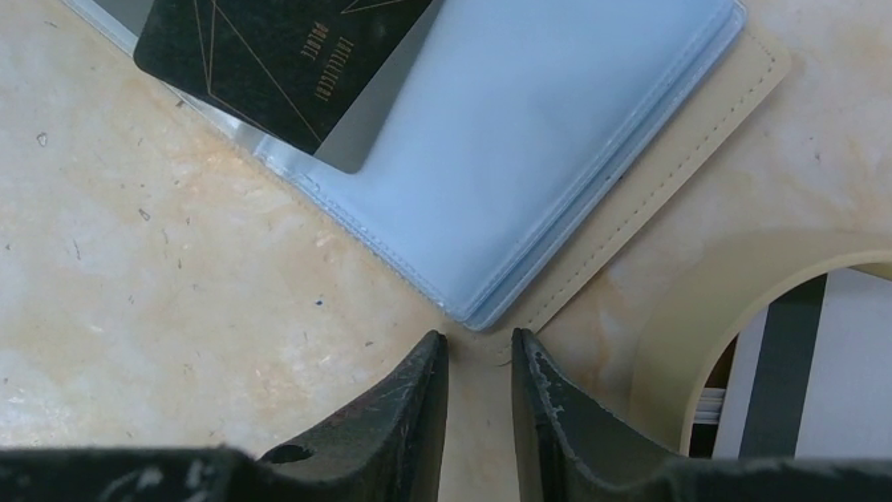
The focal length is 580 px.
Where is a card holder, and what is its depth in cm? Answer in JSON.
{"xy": [542, 71], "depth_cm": 13.1}
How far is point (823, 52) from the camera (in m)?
0.141
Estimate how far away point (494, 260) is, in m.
0.139
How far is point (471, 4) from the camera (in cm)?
13.0
